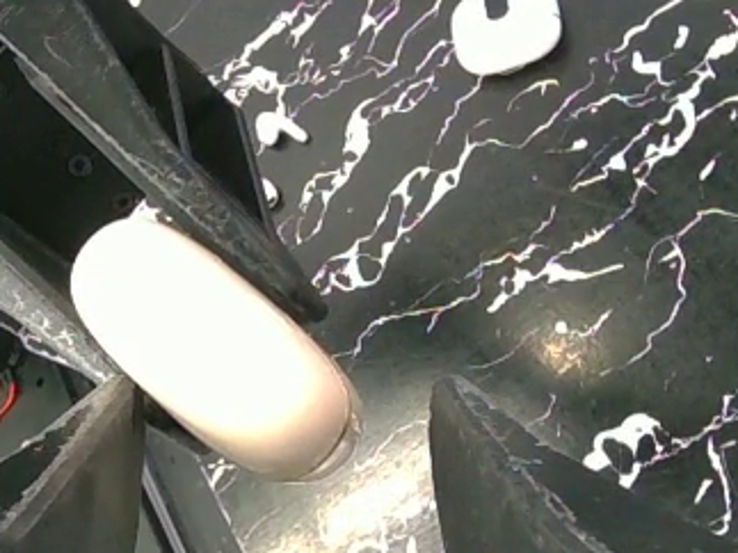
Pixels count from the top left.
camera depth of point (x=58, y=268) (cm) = 17
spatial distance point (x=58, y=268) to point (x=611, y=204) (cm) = 31
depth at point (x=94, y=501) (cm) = 11
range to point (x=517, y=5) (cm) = 45
